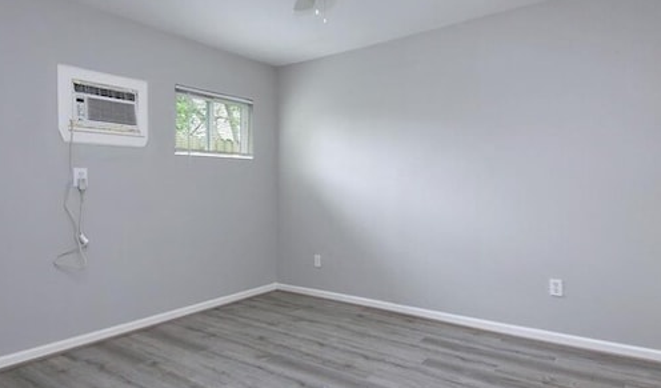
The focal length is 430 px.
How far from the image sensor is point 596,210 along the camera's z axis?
9.34ft

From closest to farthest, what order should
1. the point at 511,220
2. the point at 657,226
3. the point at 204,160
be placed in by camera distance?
the point at 657,226 < the point at 511,220 < the point at 204,160

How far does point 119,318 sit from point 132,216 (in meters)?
0.78

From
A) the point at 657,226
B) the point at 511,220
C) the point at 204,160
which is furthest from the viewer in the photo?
the point at 204,160

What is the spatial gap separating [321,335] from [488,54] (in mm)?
2469

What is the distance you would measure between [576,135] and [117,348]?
3.47 meters

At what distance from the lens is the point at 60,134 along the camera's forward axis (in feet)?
9.69

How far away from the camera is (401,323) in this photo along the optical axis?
3466 mm

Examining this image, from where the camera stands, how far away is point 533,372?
8.20 feet

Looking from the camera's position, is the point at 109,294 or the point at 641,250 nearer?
the point at 641,250

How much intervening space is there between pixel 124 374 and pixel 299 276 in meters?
2.17

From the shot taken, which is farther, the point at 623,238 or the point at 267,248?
the point at 267,248

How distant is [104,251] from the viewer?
320 centimetres

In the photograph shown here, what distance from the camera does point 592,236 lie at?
286 cm

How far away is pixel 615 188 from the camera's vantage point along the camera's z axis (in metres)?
2.79

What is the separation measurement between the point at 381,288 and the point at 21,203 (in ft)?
9.17

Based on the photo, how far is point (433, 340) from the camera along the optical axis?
3.06m

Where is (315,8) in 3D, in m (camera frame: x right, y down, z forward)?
(-0.10, -1.20, 2.86)

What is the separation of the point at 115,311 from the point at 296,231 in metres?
1.86

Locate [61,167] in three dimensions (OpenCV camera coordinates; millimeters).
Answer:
(-1830, -177, 2970)

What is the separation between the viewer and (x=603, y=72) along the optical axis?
9.33 ft

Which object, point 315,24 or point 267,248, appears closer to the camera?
point 315,24

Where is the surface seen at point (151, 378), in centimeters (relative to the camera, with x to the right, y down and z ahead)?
(-105, 108, 248)
